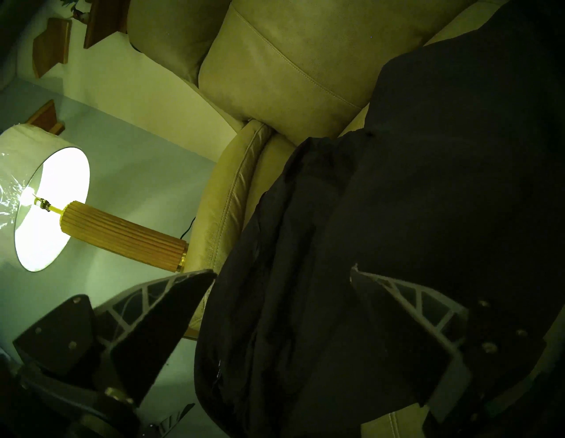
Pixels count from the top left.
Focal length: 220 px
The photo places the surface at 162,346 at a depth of seventy-four millimetres.
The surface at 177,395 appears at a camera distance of seven hundred ninety-nine millimetres.
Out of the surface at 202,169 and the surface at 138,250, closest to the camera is the surface at 138,250.
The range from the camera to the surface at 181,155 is one thousand three hundred sixty-two millimetres.
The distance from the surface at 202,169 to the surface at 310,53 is one thousand two hundred three millimetres.
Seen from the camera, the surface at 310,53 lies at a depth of three hundred thirty-eight millimetres.
